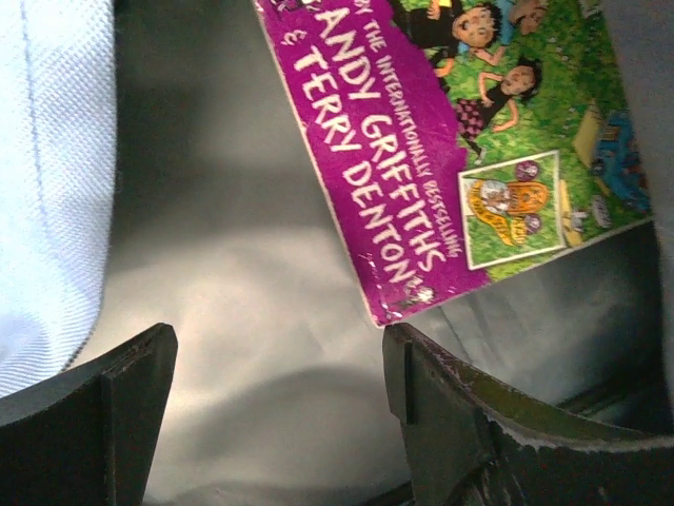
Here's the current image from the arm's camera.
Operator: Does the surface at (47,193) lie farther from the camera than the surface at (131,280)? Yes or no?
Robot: no
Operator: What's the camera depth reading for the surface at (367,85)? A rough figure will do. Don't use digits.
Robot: fifteen centimetres
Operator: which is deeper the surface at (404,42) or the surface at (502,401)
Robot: the surface at (404,42)
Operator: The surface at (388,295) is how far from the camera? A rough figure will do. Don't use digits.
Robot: seventeen centimetres
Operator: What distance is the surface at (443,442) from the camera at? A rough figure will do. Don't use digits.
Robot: ten centimetres
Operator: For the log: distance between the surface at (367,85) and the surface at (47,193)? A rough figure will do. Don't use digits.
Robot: ten centimetres
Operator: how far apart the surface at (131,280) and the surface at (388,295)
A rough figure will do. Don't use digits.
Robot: ten centimetres
